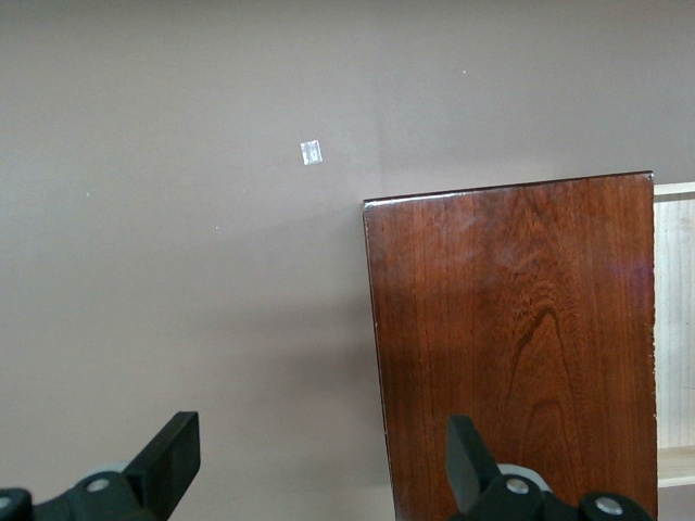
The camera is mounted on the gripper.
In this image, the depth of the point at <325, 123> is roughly 560mm.
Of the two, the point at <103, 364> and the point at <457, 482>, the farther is the point at <103, 364>.
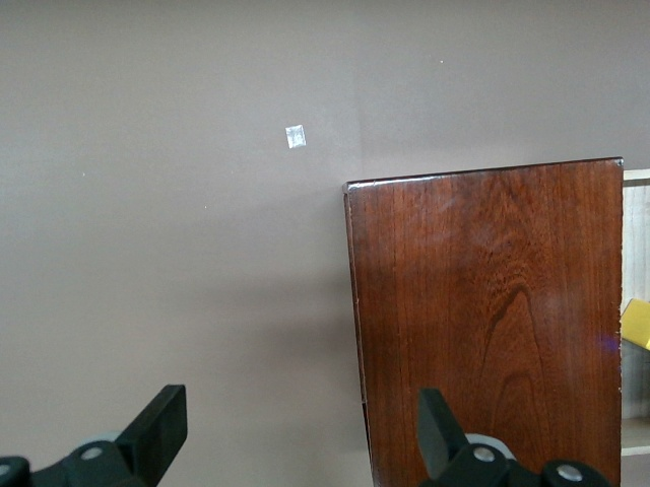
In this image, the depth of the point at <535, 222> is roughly 367mm.
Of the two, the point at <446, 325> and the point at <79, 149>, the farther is the point at <79, 149>.
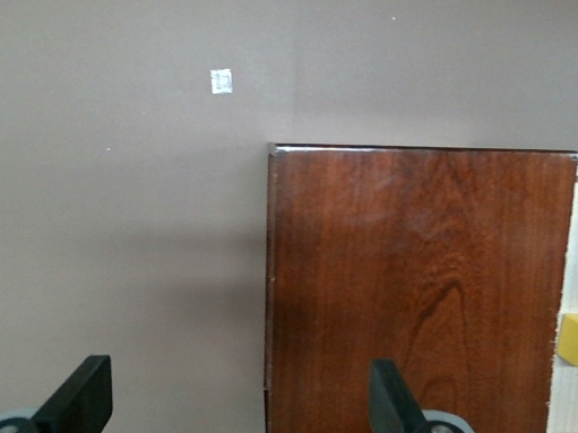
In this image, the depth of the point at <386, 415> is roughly 129mm.
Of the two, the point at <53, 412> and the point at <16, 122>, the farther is the point at <16, 122>.
